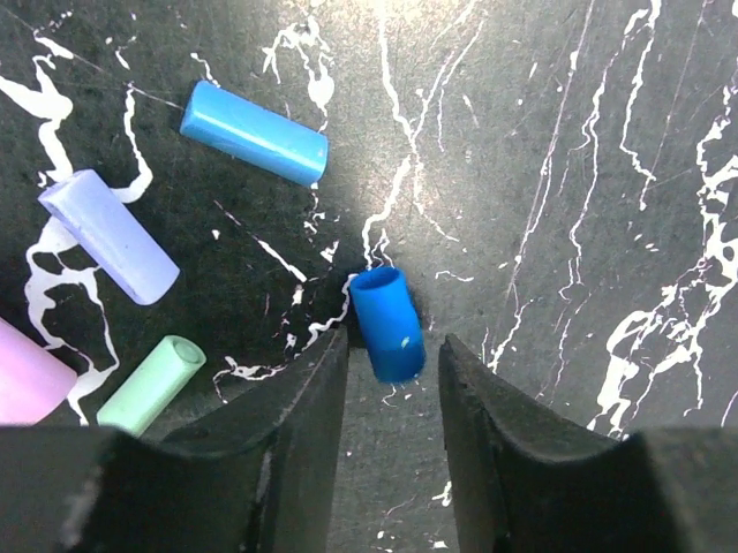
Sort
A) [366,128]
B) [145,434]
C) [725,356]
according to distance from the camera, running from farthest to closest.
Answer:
[725,356], [145,434], [366,128]

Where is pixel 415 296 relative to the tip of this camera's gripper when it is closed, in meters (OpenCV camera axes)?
(0.008, -0.014, 0.002)

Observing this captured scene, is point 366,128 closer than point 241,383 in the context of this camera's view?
Yes

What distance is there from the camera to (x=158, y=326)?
132 millimetres

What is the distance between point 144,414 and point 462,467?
0.279 ft

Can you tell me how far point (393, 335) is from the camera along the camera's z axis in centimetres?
13.6

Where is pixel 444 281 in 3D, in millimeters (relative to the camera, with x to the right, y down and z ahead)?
(23, 2, 152)

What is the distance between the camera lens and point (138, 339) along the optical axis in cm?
13.2

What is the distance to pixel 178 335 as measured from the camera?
0.443 feet

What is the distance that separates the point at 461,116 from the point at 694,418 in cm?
20.5

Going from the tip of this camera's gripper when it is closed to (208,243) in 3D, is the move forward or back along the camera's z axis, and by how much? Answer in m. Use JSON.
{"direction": "back", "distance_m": 0.023}

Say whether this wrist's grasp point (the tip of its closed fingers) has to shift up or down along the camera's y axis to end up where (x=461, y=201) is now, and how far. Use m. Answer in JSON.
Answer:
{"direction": "up", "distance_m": 0.042}

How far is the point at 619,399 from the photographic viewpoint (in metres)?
0.207

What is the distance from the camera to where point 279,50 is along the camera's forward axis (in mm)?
110

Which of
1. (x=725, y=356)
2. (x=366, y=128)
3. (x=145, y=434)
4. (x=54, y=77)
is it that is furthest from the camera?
(x=725, y=356)

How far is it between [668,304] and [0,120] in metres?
0.213

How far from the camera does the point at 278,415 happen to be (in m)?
0.086

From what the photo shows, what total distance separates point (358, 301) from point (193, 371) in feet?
0.157

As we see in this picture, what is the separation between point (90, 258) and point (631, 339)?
0.185 meters

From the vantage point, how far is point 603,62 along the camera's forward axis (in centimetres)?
13.3

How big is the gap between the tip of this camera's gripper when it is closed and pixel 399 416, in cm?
3.8

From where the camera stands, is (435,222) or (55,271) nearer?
(55,271)

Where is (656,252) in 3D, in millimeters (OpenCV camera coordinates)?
(104, -9, 173)

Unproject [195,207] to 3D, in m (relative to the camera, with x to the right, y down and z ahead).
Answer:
(-0.041, -0.016, 0.121)

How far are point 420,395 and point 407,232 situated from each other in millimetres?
62

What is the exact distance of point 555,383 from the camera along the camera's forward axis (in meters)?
0.189

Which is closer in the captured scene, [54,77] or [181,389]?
[54,77]
